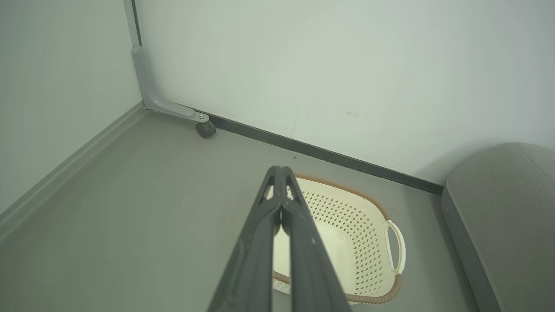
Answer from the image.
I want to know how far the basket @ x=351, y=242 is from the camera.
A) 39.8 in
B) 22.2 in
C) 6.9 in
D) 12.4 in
B

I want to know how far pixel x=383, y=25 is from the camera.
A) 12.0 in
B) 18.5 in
B

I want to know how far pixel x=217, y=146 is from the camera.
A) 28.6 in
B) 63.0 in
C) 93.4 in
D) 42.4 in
A

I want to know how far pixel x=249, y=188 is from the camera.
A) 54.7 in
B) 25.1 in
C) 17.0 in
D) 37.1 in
B

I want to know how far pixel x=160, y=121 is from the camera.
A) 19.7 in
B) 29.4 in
B

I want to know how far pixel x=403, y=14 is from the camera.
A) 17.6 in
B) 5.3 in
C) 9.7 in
A

